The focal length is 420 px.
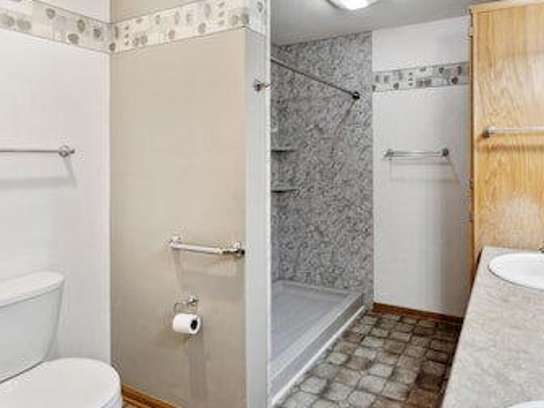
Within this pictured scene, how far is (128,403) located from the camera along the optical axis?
2.36 m

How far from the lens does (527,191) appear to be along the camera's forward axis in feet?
6.25

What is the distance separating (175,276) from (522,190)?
170cm

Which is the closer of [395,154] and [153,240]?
[153,240]

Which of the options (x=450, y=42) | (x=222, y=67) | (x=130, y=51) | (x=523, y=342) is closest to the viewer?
(x=523, y=342)

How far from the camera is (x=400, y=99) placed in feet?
9.49

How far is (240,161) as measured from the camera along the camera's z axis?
1809 millimetres

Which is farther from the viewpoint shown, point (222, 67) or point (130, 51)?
point (130, 51)

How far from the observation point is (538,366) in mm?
1029

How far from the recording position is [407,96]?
2.86m

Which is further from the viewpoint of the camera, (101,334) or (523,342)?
(101,334)

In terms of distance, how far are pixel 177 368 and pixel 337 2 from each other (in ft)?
6.92

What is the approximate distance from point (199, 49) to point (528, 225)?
5.76ft

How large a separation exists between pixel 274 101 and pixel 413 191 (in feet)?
4.59

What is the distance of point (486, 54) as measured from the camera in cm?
194

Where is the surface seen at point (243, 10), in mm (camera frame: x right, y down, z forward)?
(-107, -809, 1722)

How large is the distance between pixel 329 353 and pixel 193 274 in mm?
1100

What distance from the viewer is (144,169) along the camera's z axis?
7.06 feet

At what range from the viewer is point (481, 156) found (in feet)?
6.58

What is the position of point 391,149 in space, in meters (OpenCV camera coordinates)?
(0.88, -0.40, 2.97)

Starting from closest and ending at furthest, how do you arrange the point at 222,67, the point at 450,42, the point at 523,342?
the point at 523,342 < the point at 222,67 < the point at 450,42

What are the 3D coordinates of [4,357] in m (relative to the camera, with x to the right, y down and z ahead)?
(-0.98, 0.56, 1.88)

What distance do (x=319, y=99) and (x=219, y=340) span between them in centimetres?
202
